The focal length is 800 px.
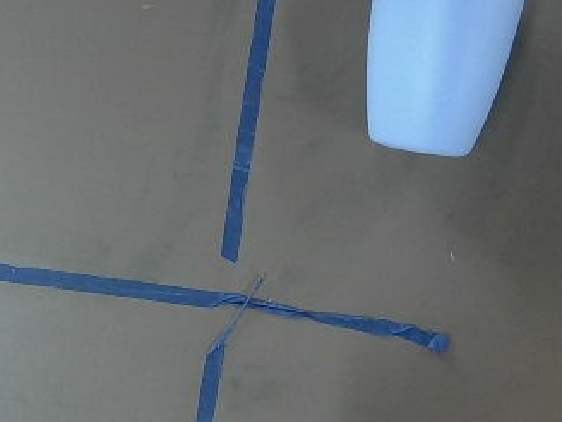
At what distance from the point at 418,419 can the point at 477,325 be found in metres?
0.065

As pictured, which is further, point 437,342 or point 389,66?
point 437,342

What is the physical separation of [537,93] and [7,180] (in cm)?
30.6

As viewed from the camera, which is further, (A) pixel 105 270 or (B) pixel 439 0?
(A) pixel 105 270

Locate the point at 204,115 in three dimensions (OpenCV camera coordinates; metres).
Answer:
(-0.043, -0.054, 0.446)

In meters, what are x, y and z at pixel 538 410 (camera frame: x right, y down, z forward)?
(0.153, 0.119, 0.487)

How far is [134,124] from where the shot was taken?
0.441m

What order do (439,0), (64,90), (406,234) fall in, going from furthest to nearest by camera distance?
(406,234) > (64,90) > (439,0)

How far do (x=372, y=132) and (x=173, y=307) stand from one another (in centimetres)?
14.8

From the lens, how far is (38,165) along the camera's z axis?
43.5cm

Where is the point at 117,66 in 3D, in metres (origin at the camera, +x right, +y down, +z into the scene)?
(-0.091, -0.081, 0.437)

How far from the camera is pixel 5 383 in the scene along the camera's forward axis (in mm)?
441

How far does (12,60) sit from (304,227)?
0.188m

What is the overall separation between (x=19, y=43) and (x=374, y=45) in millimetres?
192

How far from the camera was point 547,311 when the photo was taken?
1.584 feet

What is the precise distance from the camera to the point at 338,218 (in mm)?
461

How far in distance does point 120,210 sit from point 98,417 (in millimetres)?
121

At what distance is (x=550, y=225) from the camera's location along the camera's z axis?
47.9 cm

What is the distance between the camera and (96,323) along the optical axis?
0.446m

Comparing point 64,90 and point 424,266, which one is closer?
point 64,90

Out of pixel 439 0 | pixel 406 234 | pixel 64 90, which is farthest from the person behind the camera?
pixel 406 234

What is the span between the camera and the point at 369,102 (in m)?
0.424

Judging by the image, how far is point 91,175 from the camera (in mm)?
440
